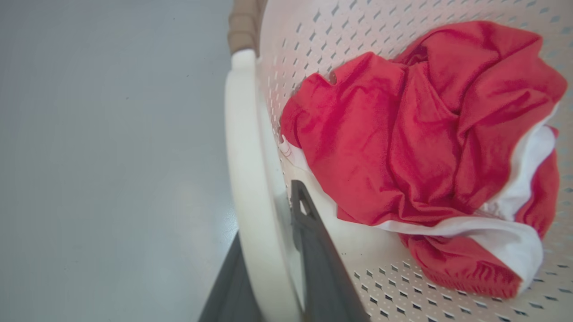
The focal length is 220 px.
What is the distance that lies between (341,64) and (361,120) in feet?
0.17

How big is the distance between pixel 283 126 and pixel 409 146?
106 millimetres

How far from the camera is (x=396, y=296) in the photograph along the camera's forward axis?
0.533 ft

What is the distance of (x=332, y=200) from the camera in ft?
0.68

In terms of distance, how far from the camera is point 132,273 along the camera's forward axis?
0.797 ft

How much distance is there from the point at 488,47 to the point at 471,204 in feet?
0.40

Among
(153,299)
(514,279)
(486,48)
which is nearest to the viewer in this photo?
(514,279)

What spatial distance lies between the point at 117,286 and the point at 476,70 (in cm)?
40.9

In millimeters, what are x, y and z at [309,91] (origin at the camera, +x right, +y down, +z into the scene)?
(21, -54, 183)

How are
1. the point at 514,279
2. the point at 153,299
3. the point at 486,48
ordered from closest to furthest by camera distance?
1. the point at 514,279
2. the point at 486,48
3. the point at 153,299

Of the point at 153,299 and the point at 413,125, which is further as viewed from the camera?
the point at 153,299

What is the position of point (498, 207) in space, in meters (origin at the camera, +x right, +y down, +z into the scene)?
(0.148, 0.037, 0.144)

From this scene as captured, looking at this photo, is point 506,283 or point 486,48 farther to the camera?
point 486,48

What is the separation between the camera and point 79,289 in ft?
0.80

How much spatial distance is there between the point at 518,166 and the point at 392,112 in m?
0.09

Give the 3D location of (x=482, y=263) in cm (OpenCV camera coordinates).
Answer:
(12.8, 7.0, 13.4)

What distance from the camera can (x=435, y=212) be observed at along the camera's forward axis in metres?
0.16

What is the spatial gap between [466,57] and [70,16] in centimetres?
60.7

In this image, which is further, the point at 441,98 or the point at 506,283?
the point at 441,98

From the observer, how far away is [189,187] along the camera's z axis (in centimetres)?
25.7

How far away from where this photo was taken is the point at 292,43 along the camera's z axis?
0.13m

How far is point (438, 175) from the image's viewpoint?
16.7 cm

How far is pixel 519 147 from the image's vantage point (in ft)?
0.43
